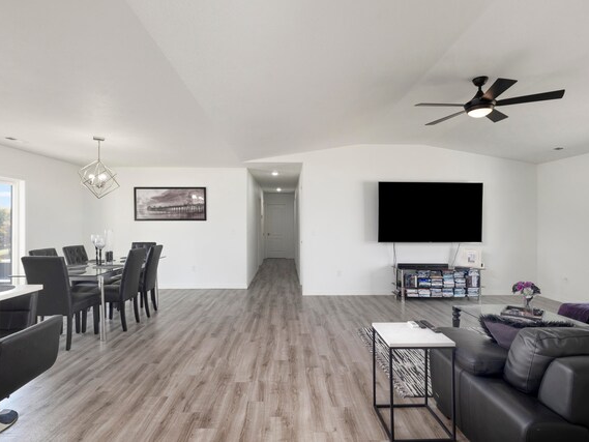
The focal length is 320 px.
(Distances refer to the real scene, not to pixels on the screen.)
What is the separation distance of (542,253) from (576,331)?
530 centimetres

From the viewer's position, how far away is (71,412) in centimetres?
220

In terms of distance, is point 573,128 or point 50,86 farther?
point 573,128

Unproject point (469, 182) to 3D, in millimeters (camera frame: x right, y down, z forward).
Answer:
(3157, -692, 5716)

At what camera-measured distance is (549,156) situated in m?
5.34

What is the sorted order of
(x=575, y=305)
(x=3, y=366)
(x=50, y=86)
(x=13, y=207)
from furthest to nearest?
(x=13, y=207), (x=575, y=305), (x=50, y=86), (x=3, y=366)

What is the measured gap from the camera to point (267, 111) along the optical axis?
11.1 feet

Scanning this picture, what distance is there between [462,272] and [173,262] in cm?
541

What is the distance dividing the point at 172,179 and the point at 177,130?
2812 mm

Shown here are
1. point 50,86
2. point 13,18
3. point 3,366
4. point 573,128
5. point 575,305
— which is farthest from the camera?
point 573,128

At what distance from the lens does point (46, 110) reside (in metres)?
3.10

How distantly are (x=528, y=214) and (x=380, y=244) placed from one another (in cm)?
280

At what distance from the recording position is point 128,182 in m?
6.43

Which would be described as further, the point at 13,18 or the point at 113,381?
the point at 113,381

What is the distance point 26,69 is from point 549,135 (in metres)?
5.76

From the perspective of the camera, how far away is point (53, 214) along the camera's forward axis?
220 inches

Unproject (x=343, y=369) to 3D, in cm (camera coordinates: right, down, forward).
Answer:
(44, 133, 284)

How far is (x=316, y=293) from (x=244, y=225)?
201 centimetres

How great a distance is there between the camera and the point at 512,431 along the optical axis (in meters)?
1.38

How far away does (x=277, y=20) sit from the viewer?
1863 millimetres

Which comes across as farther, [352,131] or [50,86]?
[352,131]

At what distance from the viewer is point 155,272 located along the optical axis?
4.66 metres

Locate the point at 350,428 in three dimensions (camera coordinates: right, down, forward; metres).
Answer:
(0.36, 1.32, 2.01)
